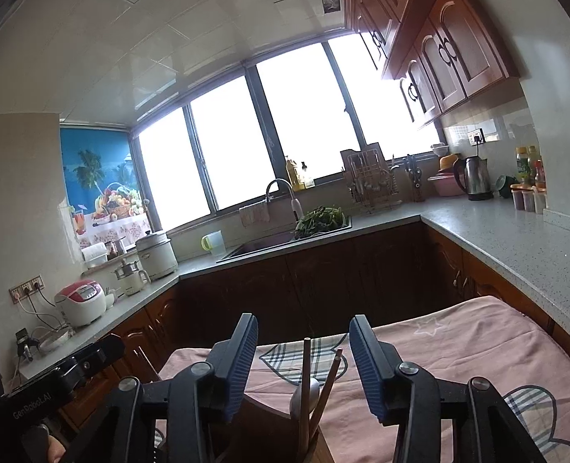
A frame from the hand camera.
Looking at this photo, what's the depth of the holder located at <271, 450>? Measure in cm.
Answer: Close to 15.6 cm.
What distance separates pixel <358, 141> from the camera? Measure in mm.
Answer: Roughly 1796 mm.
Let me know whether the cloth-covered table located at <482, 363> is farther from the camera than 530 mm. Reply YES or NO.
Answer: NO
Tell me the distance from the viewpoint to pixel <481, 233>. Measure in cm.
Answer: 60.2 cm from the camera.
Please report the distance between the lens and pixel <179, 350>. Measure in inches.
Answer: About 23.4 in.
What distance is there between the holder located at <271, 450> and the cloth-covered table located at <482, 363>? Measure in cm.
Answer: About 32.1 cm, straight-line.
